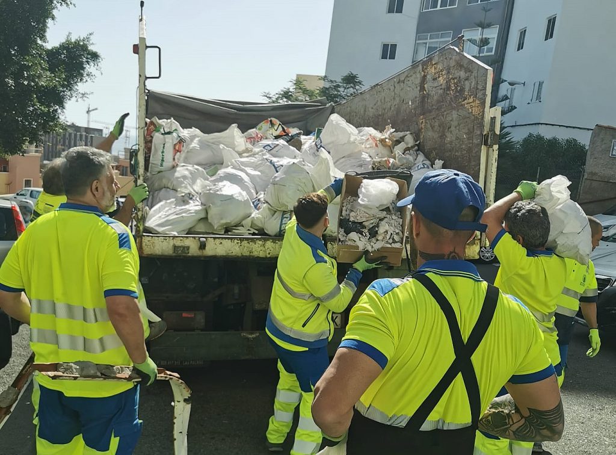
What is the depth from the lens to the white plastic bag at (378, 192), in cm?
361.7
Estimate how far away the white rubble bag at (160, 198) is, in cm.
421.1
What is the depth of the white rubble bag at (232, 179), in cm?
436.7
